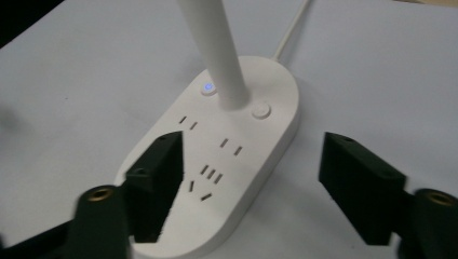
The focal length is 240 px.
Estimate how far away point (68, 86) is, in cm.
31.4
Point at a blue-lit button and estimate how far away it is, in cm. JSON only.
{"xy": [207, 87], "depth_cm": 20.2}
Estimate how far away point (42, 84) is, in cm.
33.2
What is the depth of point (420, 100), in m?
0.181
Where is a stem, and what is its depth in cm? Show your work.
Pixel: (216, 48)
Edges: (202, 57), (233, 43)
Apparent span = √((233 − 202)² + (57 − 43)²) = 34 px
Real span ≈ 2.1 cm
Depth = focal length × real span ÷ apparent span = 240 × 2.1 ÷ 34 = 14.8 cm
